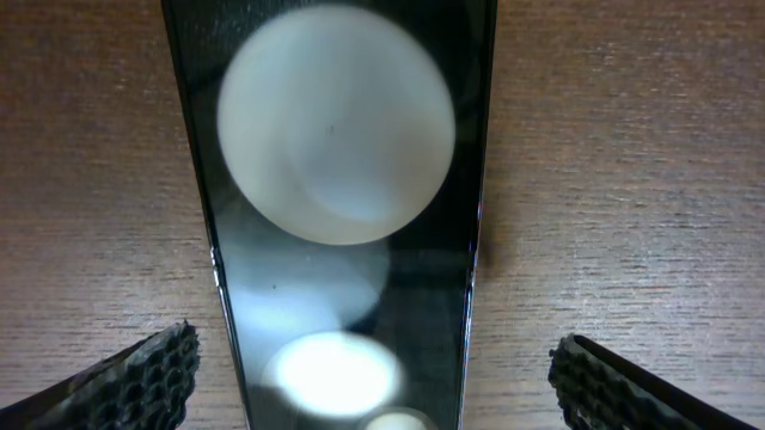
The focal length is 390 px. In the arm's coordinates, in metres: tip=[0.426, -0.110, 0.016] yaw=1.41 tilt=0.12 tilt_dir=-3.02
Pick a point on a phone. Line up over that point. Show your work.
Phone: at (347, 314)
Where the gripper would land: (382, 312)
Gap right in the picture: about -0.010 m
Gap up in the picture: about -0.001 m
Picture right, in the arm's axes = (cos(yaw), sin(yaw)) = (cos(1.41), sin(1.41)) = (0.160, 0.987)
Picture up, in the arm's axes = (-sin(yaw), cos(yaw)) = (-0.987, 0.160)
Move = gap right * picture right + gap up * picture up = -0.010 * (0.160, 0.987) + (-0.001) * (-0.987, 0.160) = (-0.001, -0.010) m
Goal = tip + move = (0.426, -0.110) + (-0.001, -0.010) = (0.425, -0.120) m
Distance to move = sqrt((-0.001)^2 + (-0.010)^2) = 0.010 m
Lined up before the move (within 0.02 m)? 0.010 < 0.02, so yes
